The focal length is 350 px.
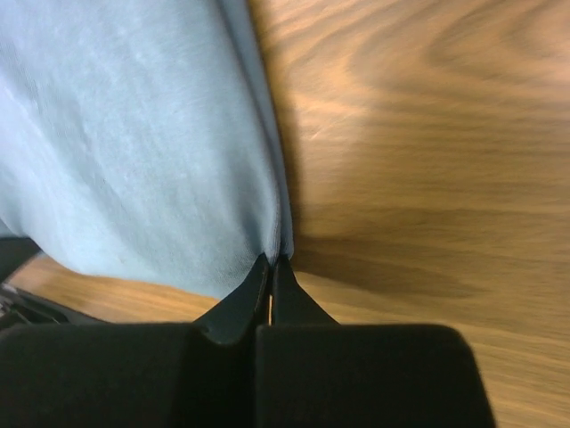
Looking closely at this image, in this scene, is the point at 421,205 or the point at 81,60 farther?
the point at 81,60

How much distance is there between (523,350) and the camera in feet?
0.388

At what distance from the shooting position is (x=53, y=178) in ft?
0.614

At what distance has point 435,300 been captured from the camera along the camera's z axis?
12.4cm

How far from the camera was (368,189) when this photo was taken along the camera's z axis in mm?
111

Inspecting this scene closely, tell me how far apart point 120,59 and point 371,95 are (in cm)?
8.6

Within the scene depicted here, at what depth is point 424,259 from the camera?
116 mm

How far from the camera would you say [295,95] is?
10.5 centimetres

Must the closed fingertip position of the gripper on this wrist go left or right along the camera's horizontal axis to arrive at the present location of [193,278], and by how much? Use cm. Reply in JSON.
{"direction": "left", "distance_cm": 4.0}

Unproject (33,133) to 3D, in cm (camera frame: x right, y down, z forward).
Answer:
(-12.6, -4.1, 17.1)

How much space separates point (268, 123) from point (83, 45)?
0.074 metres

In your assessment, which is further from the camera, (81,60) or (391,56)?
(81,60)

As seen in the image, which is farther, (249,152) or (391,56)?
(249,152)

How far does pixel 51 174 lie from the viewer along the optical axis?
0.186 metres

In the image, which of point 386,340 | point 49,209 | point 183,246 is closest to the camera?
point 386,340

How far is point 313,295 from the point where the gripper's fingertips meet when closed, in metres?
0.024

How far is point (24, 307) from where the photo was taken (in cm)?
42.9

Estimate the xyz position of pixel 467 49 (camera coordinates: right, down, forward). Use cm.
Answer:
(4.1, -3.8, 7.8)

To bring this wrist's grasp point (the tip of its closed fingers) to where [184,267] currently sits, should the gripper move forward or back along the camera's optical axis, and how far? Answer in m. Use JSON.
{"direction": "forward", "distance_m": 0.020}

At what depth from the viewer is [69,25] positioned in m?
0.120

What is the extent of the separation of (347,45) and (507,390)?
13.7 centimetres

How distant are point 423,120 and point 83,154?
14.7 cm

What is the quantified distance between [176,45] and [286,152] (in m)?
0.047

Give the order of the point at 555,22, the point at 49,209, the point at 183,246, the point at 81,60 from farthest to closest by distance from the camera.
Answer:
the point at 49,209 → the point at 183,246 → the point at 81,60 → the point at 555,22

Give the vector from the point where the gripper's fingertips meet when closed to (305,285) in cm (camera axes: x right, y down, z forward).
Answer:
(1.4, 1.1, 0.6)

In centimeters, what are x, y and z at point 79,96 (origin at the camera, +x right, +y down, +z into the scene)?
(-8.3, -4.8, 13.9)

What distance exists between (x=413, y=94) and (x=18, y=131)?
7.61 inches
